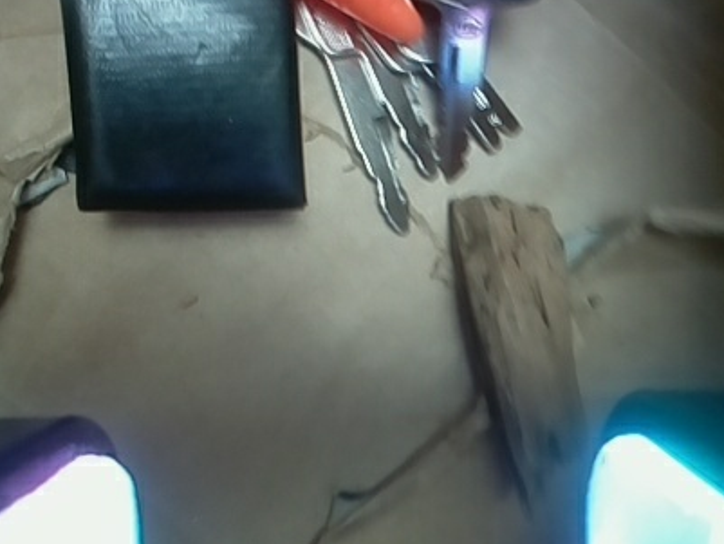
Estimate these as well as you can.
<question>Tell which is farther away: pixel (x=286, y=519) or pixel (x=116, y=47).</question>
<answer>Pixel (x=286, y=519)</answer>
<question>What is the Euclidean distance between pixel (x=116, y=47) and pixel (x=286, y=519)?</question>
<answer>4.2 in</answer>
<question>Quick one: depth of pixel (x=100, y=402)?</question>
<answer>5.1 in</answer>
